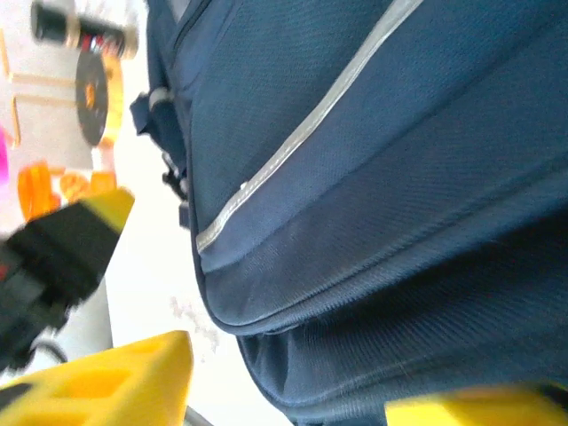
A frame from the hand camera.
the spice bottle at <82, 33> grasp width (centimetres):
3.5
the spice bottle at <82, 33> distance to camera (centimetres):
39.5
